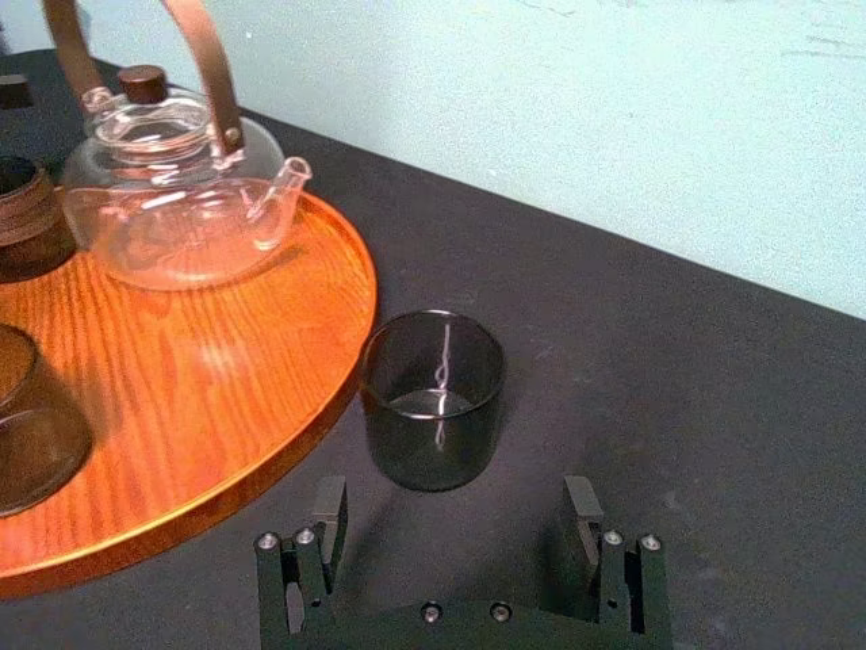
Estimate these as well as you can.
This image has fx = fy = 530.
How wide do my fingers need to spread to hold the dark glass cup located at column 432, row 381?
approximately 5.8 cm
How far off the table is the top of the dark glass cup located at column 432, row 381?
approximately 5.8 cm
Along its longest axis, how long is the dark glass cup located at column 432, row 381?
approximately 8.4 cm
